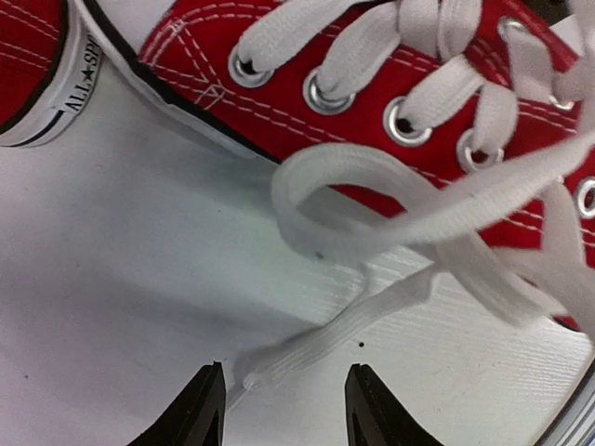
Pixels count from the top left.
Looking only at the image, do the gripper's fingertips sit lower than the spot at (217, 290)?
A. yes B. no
A
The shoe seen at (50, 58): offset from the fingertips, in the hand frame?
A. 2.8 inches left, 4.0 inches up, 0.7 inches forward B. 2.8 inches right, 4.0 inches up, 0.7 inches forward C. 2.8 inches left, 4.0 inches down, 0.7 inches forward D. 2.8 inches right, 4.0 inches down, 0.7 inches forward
A
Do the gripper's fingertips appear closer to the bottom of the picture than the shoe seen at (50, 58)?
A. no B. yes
B
